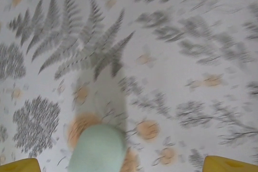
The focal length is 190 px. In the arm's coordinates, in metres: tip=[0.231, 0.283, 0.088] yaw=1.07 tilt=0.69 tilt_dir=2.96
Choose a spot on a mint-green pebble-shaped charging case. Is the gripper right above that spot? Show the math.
Mint-green pebble-shaped charging case: pixel (97, 159)
Spot straight below the gripper: (142, 152)
Offset right in the picture ≈ -0.033 m
Offset up in the picture ≈ -0.003 m
Picture right, in the arm's axes = (cos(yaw), sin(yaw)) = (cos(1.07), sin(1.07)) = (0.480, 0.877)
Picture up, in the arm's axes = (-sin(yaw), cos(yaw)) = (-0.877, 0.480)
Move = offset right × picture right + offset up × picture up = -0.033 × (0.480, 0.877) + (-0.003) × (-0.877, 0.480) = (-0.013, -0.030) m
Goal = tip + move = (0.231, 0.283) + (-0.013, -0.030) = (0.218, 0.253) m
Length of the move = √((-0.013)² + (-0.030)²) = 0.033 m
Lined up (within 0.02 m)? 0.033 ≥ 0.02, so no
